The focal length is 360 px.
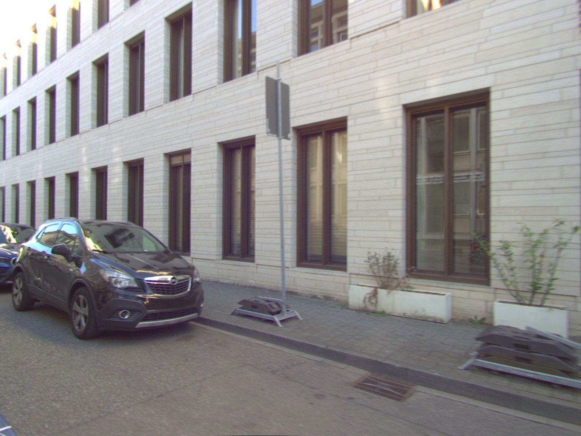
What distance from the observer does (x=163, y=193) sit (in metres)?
10.7

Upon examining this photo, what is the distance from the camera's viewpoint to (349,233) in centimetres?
731

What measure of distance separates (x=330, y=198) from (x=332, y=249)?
105 centimetres

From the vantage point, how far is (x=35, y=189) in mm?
17835

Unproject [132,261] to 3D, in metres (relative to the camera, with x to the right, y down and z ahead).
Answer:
(-2.16, 0.58, 4.82)

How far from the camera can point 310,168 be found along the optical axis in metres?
8.25

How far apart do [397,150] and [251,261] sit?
421 cm

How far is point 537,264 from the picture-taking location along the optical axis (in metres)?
5.47

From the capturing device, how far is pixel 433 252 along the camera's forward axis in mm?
7866

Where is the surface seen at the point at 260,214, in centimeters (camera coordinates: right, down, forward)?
(-72, -8, 840)

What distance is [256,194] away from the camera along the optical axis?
9.08 m

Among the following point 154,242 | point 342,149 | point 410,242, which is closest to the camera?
point 154,242

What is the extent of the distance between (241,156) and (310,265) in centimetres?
344

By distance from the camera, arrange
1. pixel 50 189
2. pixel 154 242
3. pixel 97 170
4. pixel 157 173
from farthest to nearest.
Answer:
pixel 50 189 > pixel 97 170 > pixel 157 173 > pixel 154 242

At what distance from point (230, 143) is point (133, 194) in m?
5.07

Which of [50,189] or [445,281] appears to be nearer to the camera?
[445,281]

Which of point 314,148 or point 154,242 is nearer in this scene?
point 154,242

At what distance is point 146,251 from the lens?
5.92 meters

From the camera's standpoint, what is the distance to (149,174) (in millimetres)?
11120

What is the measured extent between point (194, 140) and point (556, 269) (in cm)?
827

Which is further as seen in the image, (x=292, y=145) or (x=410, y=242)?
(x=292, y=145)

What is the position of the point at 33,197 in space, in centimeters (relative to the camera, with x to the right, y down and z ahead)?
(-1341, -105, 1790)

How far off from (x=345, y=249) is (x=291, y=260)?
119cm
